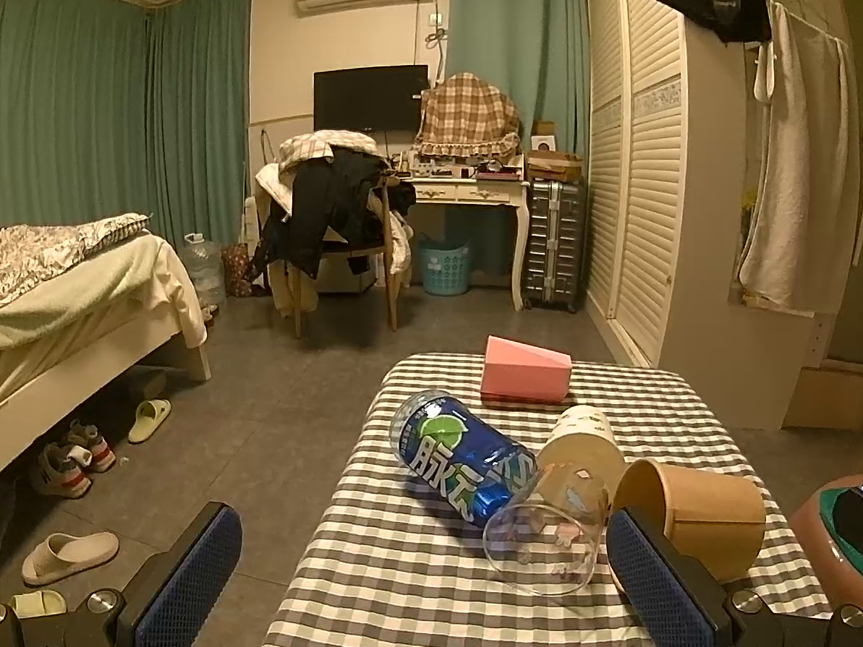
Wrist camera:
<question>What's the depth to the brown paper cup at <711, 517>? Report lengths in cm. No need to be exact. Just the number.</question>
<answer>21</answer>
<question>What's the depth to the blue-labelled bottle? Report lengths in cm. No need to be exact. Just the number.</question>
<answer>28</answer>
<question>What's the depth to the pink box? Report lengths in cm. No need to be exact. Just the number.</question>
<answer>45</answer>
<question>In the real world, how wide is the pink box? Report lengths in cm. No need to be exact. Just the number.</question>
<answer>6</answer>
